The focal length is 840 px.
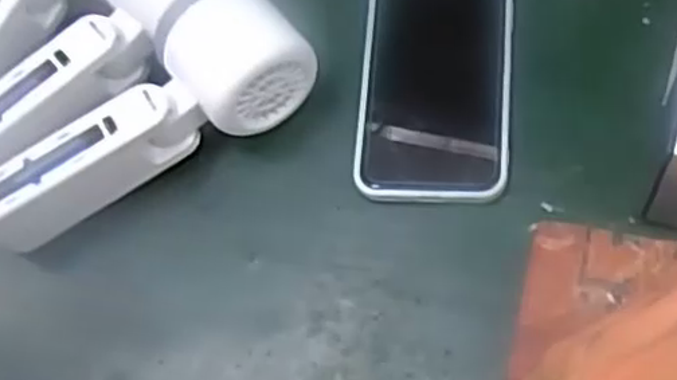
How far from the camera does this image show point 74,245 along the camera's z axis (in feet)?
1.424

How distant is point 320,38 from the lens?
440mm

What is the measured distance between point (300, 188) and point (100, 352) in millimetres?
117

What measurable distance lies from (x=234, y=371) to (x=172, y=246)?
70 millimetres

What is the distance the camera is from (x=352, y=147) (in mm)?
419

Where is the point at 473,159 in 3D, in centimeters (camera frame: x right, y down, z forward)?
(6.6, -1.5, 40.5)

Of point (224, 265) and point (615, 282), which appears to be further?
point (224, 265)

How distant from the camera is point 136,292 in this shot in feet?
1.376

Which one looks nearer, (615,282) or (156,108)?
(615,282)

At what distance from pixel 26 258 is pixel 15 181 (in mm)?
46

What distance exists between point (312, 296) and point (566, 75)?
170mm

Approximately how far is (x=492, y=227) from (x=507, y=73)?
0.081 metres

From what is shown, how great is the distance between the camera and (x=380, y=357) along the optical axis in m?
0.383

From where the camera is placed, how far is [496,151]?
1.316ft

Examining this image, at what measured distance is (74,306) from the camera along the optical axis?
42.2 cm

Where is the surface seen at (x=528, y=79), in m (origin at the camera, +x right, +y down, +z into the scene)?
(0.098, -0.057, 0.425)

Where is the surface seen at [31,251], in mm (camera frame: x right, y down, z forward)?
(-141, 30, 434)

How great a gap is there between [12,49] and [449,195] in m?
0.218

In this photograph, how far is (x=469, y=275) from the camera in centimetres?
39.0

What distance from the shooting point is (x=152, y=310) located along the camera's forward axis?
0.413 meters
